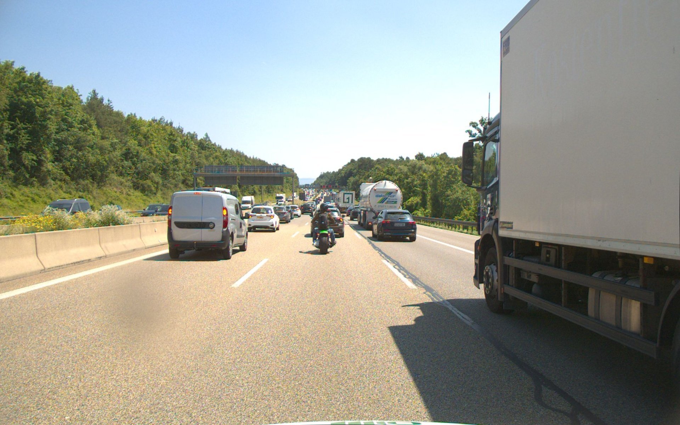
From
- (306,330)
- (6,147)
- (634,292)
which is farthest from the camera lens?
(6,147)

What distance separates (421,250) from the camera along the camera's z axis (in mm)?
21014

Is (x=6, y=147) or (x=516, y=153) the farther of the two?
(x=6, y=147)

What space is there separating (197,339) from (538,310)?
4.52 metres

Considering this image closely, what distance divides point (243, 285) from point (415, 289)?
3.36 meters

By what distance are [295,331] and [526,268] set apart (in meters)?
3.01

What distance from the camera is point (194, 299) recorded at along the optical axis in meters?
9.45

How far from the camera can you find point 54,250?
13.3 m

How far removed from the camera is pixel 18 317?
7918 millimetres

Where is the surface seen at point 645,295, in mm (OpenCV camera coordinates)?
(2336, 642, 4458)

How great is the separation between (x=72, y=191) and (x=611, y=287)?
83.0 meters

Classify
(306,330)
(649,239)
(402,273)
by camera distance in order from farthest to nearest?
(402,273), (306,330), (649,239)

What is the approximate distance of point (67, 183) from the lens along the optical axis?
255ft

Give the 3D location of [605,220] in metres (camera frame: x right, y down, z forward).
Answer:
(2.30, 0.09, 5.06)

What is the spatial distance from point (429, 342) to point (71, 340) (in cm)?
409

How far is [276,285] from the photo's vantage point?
11078 millimetres

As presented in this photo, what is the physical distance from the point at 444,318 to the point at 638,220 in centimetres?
379

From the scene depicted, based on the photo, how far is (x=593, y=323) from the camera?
5.40 meters

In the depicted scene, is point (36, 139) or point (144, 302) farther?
point (36, 139)

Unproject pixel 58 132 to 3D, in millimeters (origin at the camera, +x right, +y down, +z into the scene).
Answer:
(-39266, -9899, 78179)

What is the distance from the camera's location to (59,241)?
44.9 feet

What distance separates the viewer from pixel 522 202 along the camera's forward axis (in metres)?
7.20

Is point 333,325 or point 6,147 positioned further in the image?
point 6,147
